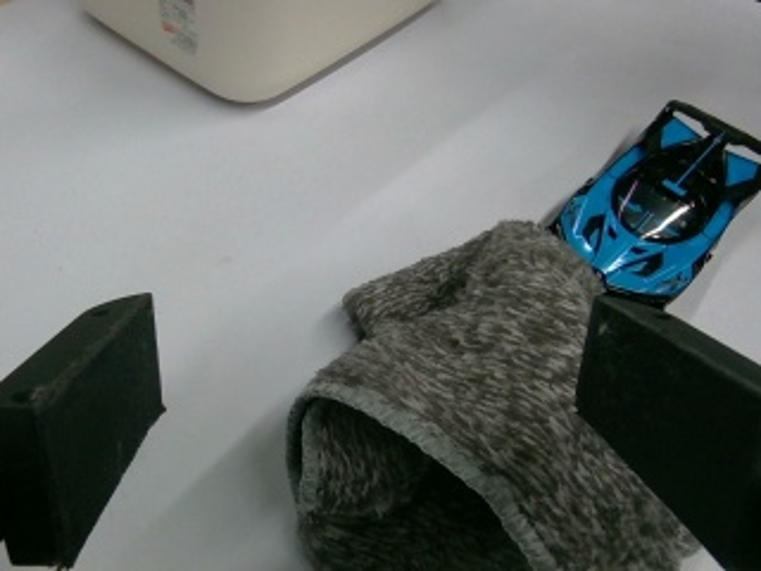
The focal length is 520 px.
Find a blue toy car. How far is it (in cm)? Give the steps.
Position in the image: (643, 220)
Edge pixels: (624, 152), (715, 243)
Apparent size = √((715 - 624)² + (243 - 152)²) = 129 px
Physical size ≈ 6.6 cm
Distance from the camera = focal length × physical size / apparent size = 520 × 6.6 / 129 = 26.6 cm
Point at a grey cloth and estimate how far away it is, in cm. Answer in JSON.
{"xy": [405, 510], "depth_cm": 14.9}
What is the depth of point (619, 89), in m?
0.362
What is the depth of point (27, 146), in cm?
26.5
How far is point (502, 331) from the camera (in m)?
0.138
